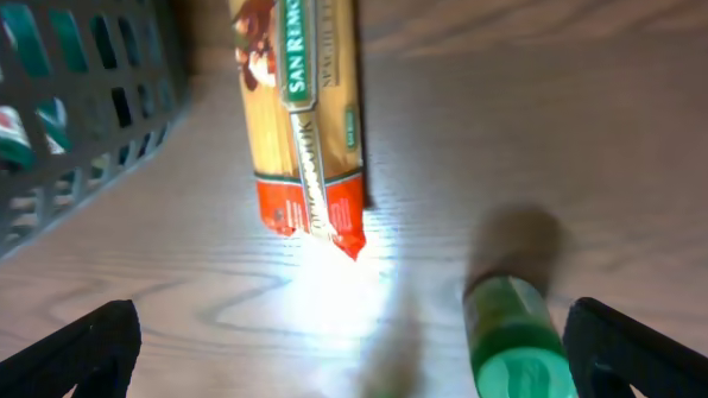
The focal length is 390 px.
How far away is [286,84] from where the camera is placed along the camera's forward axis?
0.786ft

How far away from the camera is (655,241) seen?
28.8 cm

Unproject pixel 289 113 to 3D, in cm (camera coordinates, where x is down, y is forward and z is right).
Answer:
(-5.6, 25.0, -4.2)

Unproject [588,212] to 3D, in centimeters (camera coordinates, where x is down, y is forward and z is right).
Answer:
(1.0, 28.7, 17.7)

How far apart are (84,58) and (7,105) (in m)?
0.050

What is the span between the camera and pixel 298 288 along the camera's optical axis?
0.356 metres

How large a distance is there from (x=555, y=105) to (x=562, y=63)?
0.090 feet

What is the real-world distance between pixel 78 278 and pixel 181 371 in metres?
0.144

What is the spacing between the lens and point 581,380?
0.085 meters

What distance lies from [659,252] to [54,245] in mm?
540

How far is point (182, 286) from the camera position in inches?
14.83

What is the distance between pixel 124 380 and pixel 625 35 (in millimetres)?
309

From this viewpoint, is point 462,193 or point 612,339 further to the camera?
point 462,193

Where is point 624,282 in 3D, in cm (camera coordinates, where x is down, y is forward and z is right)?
(6.6, 30.5, 21.6)

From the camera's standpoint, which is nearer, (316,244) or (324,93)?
(324,93)

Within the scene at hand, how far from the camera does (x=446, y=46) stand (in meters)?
0.259

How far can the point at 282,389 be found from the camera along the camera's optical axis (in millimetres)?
409

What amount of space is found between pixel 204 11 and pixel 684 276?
16.29 inches

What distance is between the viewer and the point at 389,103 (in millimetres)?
280

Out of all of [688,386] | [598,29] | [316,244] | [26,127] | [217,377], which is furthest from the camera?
[217,377]

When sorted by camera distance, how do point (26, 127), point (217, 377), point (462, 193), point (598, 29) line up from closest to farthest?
point (26, 127)
point (598, 29)
point (462, 193)
point (217, 377)

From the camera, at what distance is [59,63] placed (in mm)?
167

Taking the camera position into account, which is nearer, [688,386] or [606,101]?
[688,386]
